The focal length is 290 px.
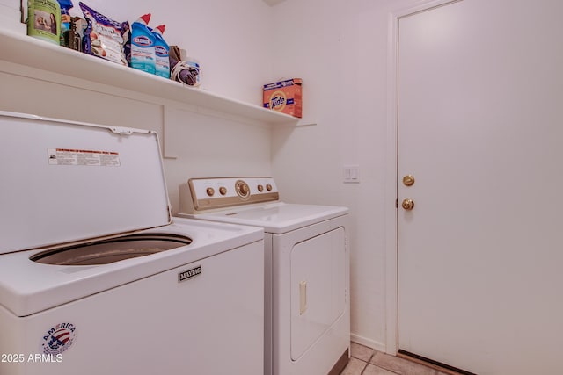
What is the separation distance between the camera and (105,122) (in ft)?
4.58

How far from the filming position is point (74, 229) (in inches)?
40.4

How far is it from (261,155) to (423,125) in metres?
1.18

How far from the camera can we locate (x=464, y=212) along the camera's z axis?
1.68 meters

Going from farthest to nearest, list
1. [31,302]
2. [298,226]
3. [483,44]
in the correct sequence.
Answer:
1. [483,44]
2. [298,226]
3. [31,302]

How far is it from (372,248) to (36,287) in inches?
70.2

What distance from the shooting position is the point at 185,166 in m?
1.77

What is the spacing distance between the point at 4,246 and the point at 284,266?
0.91 meters

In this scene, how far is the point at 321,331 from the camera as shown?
1504 mm

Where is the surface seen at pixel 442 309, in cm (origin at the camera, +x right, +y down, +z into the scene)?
(96, 73, 175)

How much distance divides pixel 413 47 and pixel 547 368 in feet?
6.22

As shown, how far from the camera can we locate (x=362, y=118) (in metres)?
1.99

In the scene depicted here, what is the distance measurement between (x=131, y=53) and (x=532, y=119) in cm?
198

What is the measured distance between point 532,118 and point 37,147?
7.17ft

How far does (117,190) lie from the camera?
1.18 meters

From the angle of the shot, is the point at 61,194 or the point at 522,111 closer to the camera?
the point at 61,194

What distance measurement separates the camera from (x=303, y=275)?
4.42 feet

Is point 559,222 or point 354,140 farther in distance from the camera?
point 354,140

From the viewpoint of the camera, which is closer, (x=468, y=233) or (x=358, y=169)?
(x=468, y=233)

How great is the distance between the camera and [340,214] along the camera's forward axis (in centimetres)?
172

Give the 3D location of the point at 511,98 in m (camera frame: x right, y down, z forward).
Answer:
(1.21, -0.47, 1.55)

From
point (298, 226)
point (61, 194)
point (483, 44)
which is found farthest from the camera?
point (483, 44)

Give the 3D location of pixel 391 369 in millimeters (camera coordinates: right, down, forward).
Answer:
(654, 1087, 1751)
